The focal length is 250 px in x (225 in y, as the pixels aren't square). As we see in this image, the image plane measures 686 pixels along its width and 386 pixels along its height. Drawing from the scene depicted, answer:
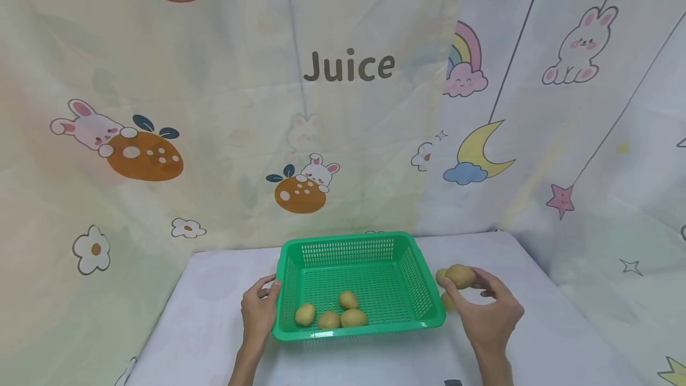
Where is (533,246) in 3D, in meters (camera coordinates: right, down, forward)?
(0.558, 0.173, 0.725)

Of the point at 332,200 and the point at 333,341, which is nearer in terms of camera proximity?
the point at 333,341

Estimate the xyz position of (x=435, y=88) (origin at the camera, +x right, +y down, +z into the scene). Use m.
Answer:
(0.191, -0.237, 0.510)

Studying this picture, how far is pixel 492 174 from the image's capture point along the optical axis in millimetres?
652

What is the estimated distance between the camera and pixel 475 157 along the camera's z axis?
2.015 ft

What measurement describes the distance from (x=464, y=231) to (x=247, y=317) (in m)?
0.69

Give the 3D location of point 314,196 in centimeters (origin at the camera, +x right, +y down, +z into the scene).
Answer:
(-7.0, 1.1, 64.7)

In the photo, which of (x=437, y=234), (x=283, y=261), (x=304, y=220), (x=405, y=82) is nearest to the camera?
(x=405, y=82)

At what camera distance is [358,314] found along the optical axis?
1.838ft

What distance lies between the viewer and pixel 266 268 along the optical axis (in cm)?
73.1

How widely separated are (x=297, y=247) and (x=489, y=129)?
0.56m

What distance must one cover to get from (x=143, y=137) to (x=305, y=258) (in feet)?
1.56

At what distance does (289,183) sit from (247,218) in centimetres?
18.3

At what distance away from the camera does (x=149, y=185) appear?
0.56 metres

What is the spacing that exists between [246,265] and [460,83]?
0.75 m

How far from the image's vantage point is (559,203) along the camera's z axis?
648 millimetres

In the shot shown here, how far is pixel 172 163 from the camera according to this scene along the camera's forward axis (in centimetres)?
53.9

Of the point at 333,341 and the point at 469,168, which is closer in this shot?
the point at 333,341

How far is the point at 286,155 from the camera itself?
0.58 meters

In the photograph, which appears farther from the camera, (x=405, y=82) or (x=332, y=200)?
(x=332, y=200)

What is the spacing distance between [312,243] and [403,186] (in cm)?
29.9

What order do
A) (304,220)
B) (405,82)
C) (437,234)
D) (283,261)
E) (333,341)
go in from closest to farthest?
(405,82), (333,341), (283,261), (304,220), (437,234)

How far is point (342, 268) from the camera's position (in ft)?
2.31
